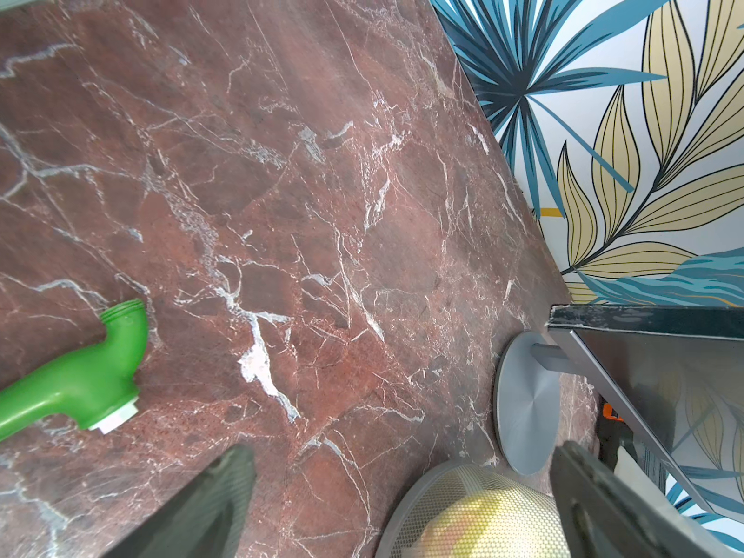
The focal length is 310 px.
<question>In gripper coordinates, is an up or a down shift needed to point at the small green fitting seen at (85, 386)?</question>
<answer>In the gripper frame, the vertical direction toward the small green fitting seen at (85, 386) is down.</answer>
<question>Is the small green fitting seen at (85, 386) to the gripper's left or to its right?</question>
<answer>To center on the small green fitting seen at (85, 386), the arm must translate left.</answer>
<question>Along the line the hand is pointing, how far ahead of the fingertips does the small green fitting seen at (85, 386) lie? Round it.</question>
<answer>The approach depth from the fingertips to the small green fitting seen at (85, 386) is about 6cm.</answer>
